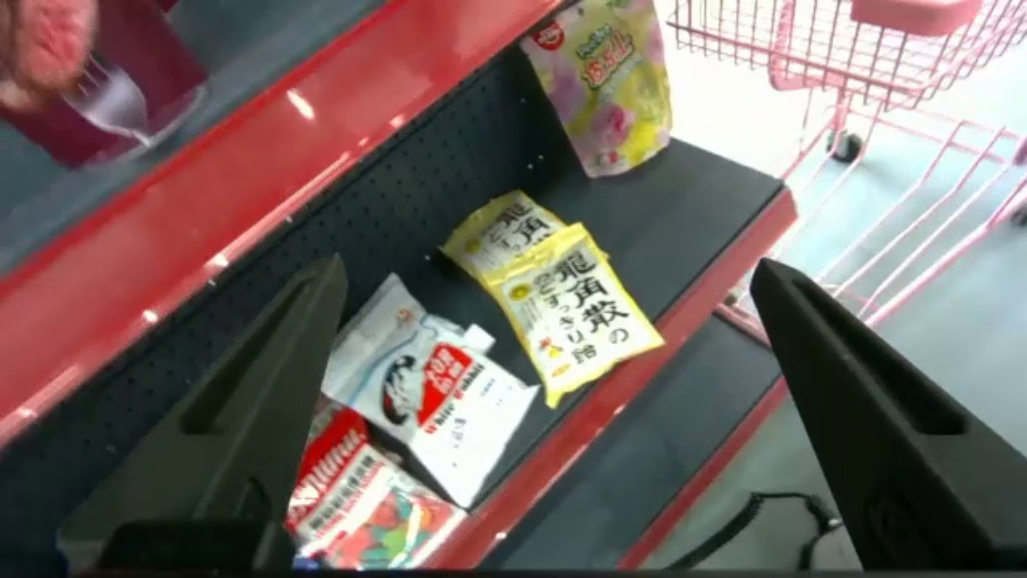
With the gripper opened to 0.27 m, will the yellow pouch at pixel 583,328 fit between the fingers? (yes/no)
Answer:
yes
